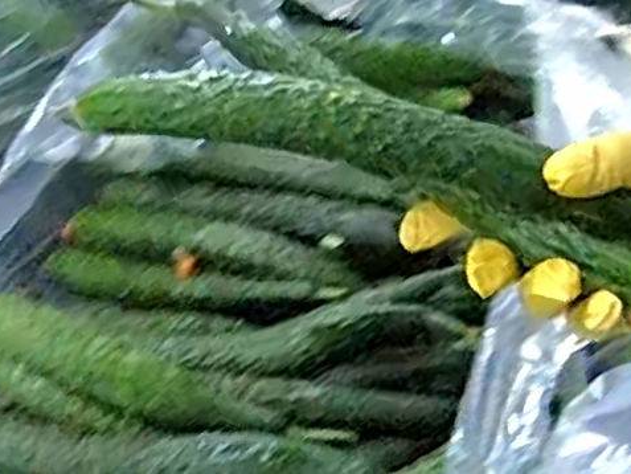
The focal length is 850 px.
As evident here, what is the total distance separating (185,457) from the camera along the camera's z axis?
451 mm

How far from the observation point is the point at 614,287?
0.363m

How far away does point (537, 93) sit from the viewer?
1.861 ft

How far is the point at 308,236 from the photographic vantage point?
0.583 metres

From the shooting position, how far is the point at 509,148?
367 millimetres

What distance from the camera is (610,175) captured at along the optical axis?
0.349 metres

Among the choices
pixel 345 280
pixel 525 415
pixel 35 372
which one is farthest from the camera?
pixel 345 280

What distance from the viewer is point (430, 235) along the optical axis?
420mm

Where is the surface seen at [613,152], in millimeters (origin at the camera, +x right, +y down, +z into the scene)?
(121, -34, 349)

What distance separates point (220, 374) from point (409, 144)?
0.223 metres

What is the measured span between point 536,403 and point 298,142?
0.599 ft

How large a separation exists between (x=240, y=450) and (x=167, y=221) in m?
0.228

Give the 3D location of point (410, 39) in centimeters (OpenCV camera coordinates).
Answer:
(6.5, -13.5, 58.4)

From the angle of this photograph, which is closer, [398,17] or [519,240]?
[519,240]

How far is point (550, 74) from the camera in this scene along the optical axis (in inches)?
22.32

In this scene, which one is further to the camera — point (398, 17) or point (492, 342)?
point (398, 17)

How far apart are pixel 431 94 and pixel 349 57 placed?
63mm

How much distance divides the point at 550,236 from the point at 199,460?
215 mm

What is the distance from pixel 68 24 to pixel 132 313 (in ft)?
0.747

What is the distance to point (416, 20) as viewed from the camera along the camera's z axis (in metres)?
0.579

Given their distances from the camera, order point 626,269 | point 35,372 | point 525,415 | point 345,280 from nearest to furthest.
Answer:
point 626,269
point 525,415
point 35,372
point 345,280

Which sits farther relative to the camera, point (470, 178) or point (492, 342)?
point (492, 342)

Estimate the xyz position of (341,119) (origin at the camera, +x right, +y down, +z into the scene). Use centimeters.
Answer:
(1.2, -5.1, 37.3)
